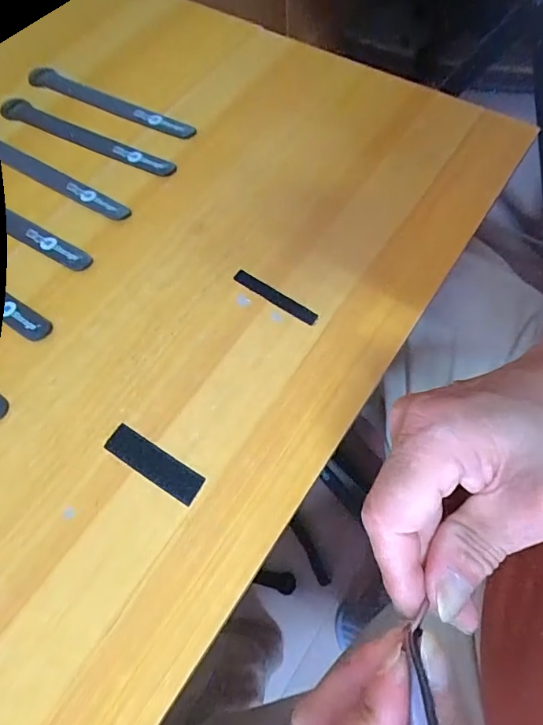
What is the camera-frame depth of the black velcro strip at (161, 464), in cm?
28.8
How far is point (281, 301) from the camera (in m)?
0.331
